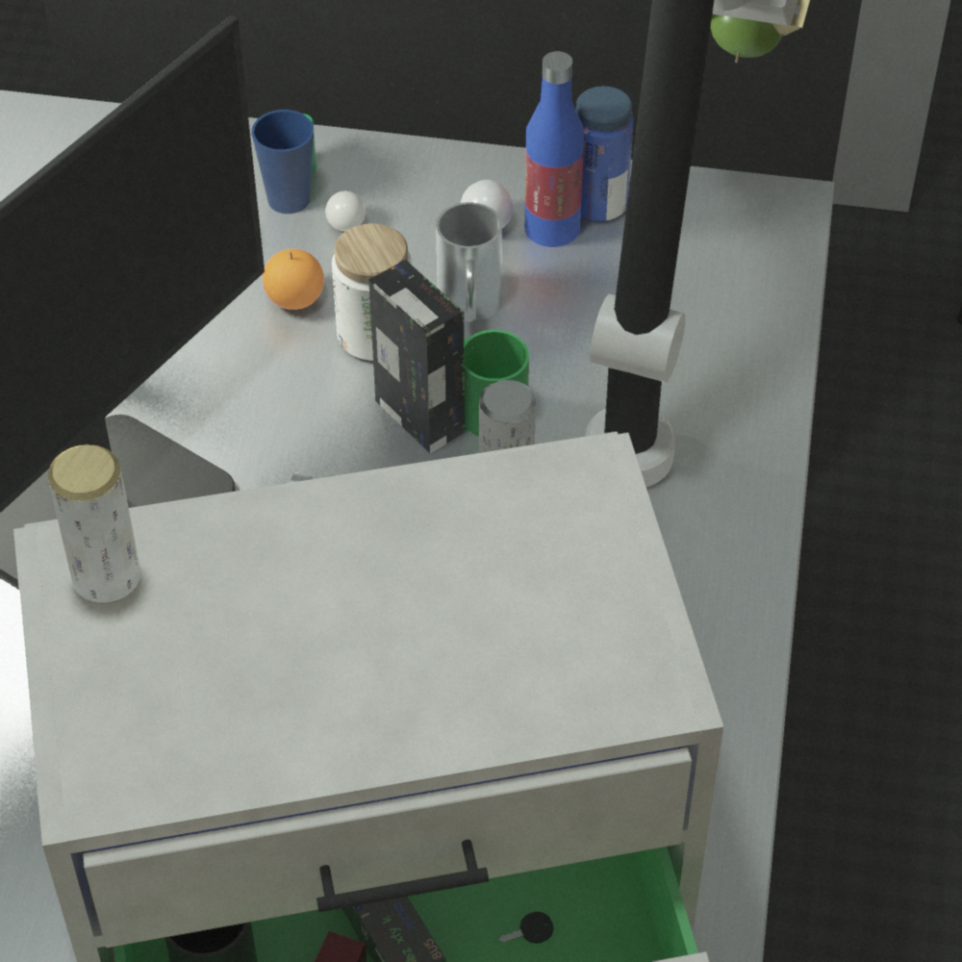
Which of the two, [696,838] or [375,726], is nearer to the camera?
[375,726]

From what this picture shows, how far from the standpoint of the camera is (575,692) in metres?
1.676

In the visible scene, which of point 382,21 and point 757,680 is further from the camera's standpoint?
point 382,21

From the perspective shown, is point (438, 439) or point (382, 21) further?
point (382, 21)

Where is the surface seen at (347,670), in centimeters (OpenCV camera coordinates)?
(-10.1, 14.3, 168.9)

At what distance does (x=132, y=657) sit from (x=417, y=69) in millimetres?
1289

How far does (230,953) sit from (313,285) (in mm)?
800

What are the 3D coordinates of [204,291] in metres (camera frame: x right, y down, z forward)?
(-0.261, -0.179, 2.115)

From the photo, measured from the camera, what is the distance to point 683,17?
1842 mm

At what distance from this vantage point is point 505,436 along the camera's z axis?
2089 mm

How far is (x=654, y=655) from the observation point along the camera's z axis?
1.697 metres

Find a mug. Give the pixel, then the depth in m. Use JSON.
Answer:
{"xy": [470, 259], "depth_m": 2.263}

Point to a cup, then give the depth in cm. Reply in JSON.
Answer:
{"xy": [285, 158], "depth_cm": 236.4}

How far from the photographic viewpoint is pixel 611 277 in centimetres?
237.6

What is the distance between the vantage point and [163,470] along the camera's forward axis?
2.194 metres

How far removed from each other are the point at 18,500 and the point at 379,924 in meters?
0.609

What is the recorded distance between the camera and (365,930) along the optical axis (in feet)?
5.983

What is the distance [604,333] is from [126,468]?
1.631ft

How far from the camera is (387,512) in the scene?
1.786 metres
